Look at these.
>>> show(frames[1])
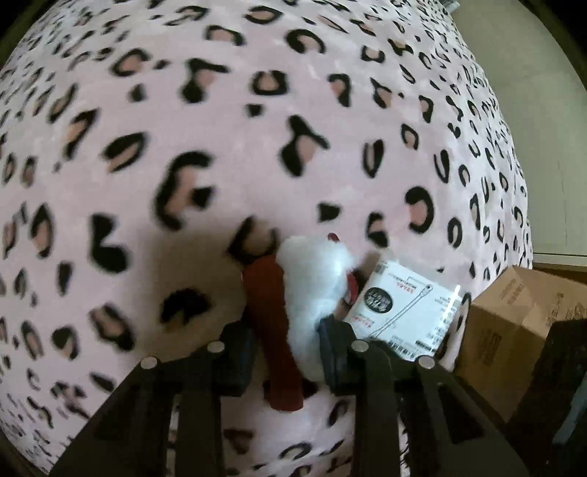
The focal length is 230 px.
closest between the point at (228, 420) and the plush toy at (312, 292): The plush toy at (312, 292).
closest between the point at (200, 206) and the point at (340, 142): The point at (200, 206).
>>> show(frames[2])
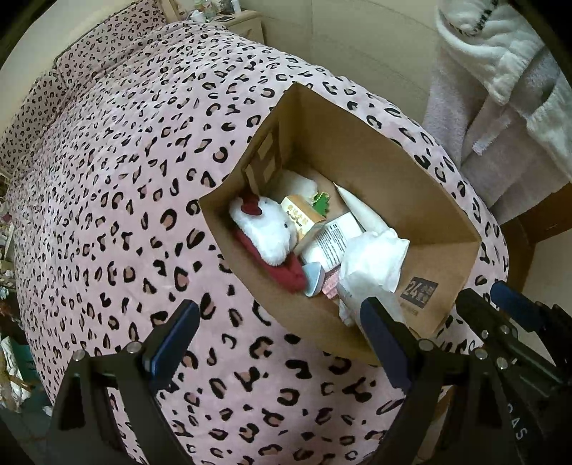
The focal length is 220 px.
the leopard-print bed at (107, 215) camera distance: 0.365 metres.
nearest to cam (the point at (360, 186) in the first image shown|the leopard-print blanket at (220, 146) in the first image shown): The leopard-print blanket at (220, 146) in the first image shown.
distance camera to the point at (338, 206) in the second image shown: 0.314 metres.
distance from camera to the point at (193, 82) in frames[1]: 0.106 metres.
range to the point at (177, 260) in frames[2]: 0.323 metres.
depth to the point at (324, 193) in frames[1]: 0.129 metres.
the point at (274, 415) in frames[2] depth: 0.265 metres.
